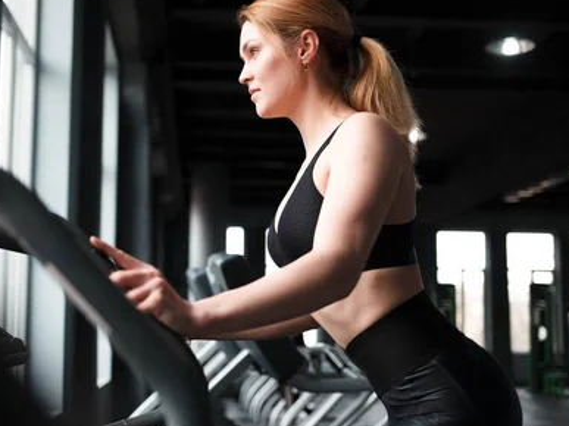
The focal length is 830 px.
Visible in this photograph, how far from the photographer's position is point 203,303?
918 millimetres

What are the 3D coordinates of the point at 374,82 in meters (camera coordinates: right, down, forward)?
(0.16, -0.23, 1.47)

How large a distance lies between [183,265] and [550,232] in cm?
711

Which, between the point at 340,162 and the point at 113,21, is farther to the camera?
the point at 113,21

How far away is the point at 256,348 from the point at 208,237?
8.76 m

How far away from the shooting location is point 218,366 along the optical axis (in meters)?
3.77

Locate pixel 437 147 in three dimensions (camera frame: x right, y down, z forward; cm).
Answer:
(218, -93, 1201)

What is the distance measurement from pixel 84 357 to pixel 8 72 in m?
1.48

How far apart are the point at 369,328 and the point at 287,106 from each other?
401 millimetres

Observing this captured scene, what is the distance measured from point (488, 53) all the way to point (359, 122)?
6.95 meters

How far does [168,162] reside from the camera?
34.5 ft

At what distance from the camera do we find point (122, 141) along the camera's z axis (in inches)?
279

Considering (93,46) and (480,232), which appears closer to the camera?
(93,46)

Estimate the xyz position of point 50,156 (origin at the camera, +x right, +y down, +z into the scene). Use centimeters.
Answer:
(-104, -25, 366)

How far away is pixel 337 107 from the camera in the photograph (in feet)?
4.73

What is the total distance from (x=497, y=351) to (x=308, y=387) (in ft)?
43.2

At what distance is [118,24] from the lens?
226 inches

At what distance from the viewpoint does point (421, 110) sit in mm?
9798

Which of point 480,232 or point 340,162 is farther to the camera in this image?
point 480,232

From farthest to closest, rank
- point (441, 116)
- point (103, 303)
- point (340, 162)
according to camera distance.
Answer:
1. point (441, 116)
2. point (340, 162)
3. point (103, 303)

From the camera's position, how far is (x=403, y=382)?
1.29 m

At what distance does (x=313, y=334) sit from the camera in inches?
562

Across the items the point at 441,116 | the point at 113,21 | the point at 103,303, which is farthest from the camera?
the point at 441,116
